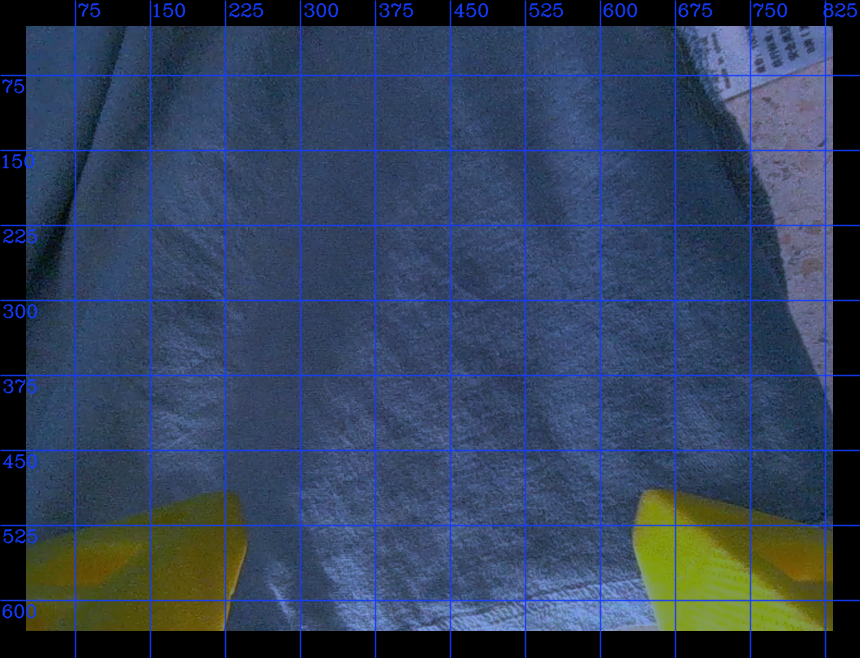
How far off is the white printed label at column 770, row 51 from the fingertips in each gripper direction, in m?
right: 0.07, up: 0.08, forward: 0.06
